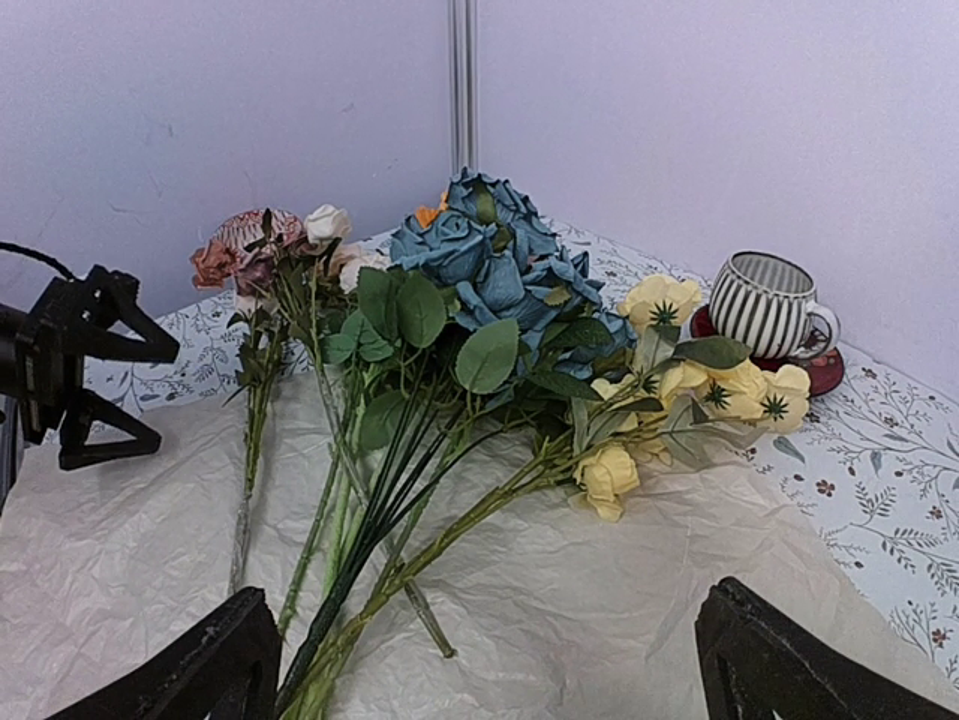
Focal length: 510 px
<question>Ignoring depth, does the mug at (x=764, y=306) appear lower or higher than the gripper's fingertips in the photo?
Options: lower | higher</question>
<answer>higher</answer>
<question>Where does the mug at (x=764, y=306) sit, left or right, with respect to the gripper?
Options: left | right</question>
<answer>right</answer>
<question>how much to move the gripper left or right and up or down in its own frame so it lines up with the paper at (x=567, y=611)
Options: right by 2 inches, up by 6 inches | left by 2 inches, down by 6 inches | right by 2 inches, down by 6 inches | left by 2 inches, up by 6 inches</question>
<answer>right by 2 inches, down by 6 inches</answer>
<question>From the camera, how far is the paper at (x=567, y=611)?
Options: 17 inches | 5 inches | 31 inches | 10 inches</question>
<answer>10 inches</answer>
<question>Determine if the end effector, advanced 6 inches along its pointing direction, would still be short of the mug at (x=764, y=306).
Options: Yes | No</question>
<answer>Yes</answer>
